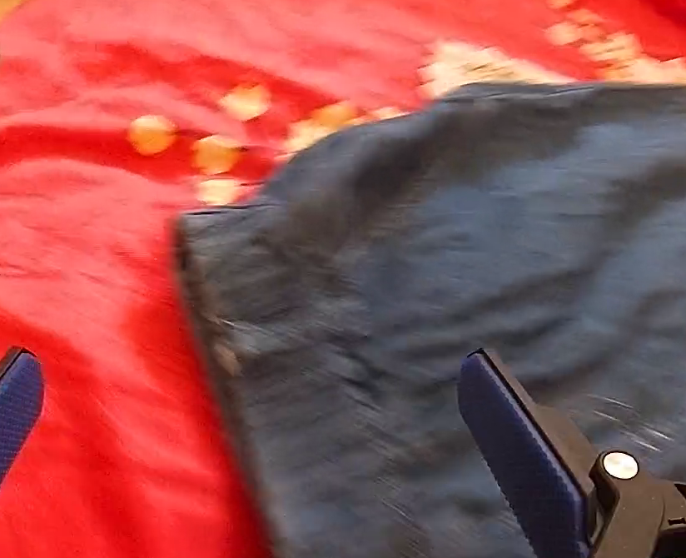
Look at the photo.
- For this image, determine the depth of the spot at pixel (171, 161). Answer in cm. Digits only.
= 19.4
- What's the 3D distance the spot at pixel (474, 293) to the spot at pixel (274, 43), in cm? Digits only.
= 16.3
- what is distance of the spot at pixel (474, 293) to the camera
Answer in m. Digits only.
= 0.168
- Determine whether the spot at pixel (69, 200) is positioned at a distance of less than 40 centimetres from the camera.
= Yep.
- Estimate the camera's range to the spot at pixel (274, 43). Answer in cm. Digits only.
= 24.0
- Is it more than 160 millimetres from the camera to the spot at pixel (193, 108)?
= Yep.
